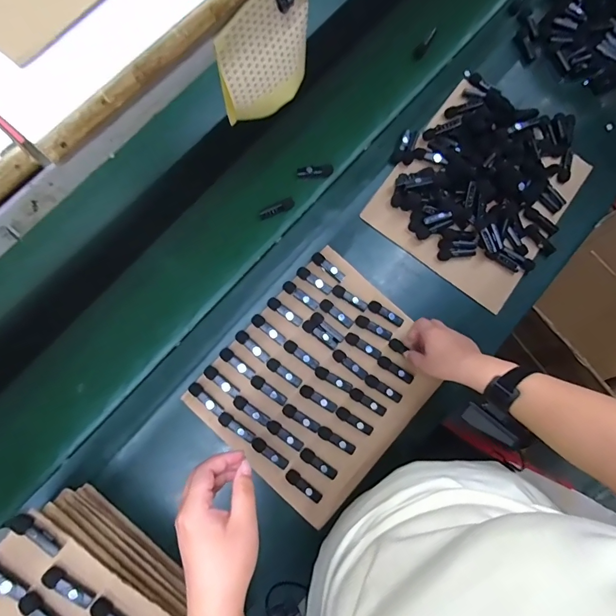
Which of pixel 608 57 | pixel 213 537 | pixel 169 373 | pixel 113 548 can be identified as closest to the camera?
pixel 213 537

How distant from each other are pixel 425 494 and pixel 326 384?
0.240 metres

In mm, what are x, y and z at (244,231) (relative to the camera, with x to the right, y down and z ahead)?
(-135, -163, 817)

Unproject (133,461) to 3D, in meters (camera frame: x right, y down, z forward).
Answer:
(-0.274, 0.241, 0.601)

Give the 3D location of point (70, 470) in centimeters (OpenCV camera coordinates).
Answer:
(-36.5, 24.9, 59.0)

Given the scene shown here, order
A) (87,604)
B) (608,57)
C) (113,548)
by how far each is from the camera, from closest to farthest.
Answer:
(87,604), (113,548), (608,57)

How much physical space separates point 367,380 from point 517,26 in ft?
2.493

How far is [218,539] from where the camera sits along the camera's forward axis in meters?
0.315

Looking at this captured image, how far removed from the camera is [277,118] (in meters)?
0.746

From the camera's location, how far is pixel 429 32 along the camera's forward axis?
74.9 cm

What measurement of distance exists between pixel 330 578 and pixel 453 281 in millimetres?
484

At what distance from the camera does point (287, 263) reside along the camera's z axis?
65.4cm

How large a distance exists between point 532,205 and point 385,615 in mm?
687

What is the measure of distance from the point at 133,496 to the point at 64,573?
14.0 centimetres

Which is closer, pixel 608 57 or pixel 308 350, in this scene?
pixel 308 350

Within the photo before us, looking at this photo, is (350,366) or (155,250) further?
(155,250)

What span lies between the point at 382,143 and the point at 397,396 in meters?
0.446

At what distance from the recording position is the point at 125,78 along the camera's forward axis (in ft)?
0.712

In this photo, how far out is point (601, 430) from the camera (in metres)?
0.356

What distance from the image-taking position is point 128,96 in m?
0.223

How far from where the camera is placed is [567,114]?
714 millimetres

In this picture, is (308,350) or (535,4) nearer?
(308,350)

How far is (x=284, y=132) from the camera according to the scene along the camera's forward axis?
75.8 centimetres
